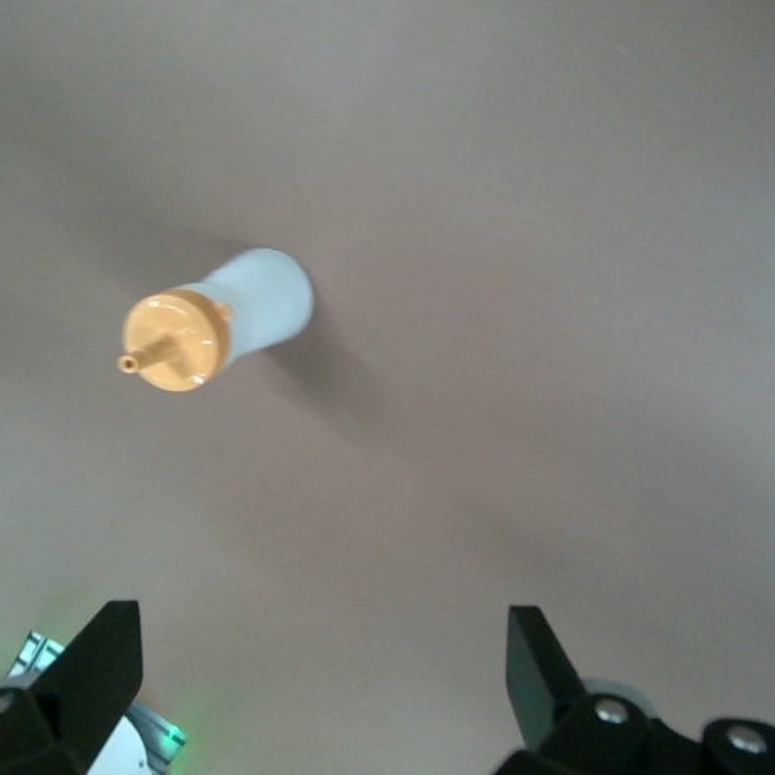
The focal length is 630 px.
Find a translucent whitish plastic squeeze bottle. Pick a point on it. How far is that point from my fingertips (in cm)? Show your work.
Where the fingertips would meet: at (329, 617), depth ≈ 16.4 cm
Translucent whitish plastic squeeze bottle: at (184, 331), depth ≈ 32.5 cm
Forward = object depth - fingertip depth = 32.5 - 16.4 = 16.1 cm
Right of the fingertips ≈ -8.6 cm
Down from the fingertips ≈ -9.0 cm
Distance = √(forward² + right² + down²) = √(16.1² + (-8.6)² + (-9.0)²) = 20.4 cm
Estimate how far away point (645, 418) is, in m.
0.446
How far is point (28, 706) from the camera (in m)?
0.108
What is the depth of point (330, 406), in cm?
49.4
